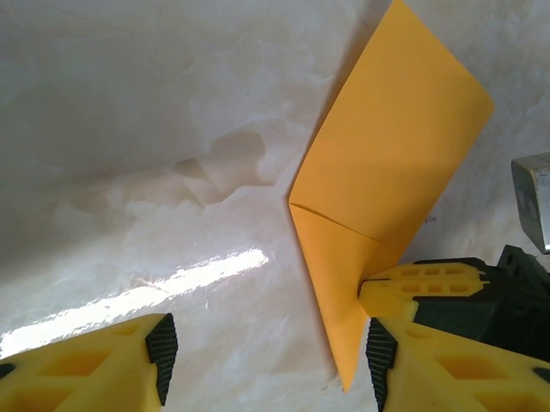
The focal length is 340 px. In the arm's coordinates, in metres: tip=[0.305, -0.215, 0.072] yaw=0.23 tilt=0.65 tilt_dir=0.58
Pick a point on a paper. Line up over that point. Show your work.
Paper: at (409, 112)
Going straight down, the gripper lands at: (189, 263)
Error right in the picture ≈ 0.131 m
Error up in the picture ≈ 0.063 m
Picture right, in the arm's axes = (cos(yaw), sin(yaw)) = (cos(0.23), sin(0.23)) = (0.974, 0.228)
Picture up, in the arm's axes = (-sin(yaw), cos(yaw)) = (-0.228, 0.974)
Move = error right * picture right + error up * picture up = 0.131 * (0.974, 0.228) + 0.063 * (-0.228, 0.974) = (0.113, 0.091) m
New position = tip + move = (0.305, -0.215) + (0.113, 0.091) = (0.418, -0.124) m
Distance to move = sqrt(0.113^2 + 0.091^2) = 0.145 m
Lined up to begin with (within 0.02 m)? 0.145 >= 0.02, so no
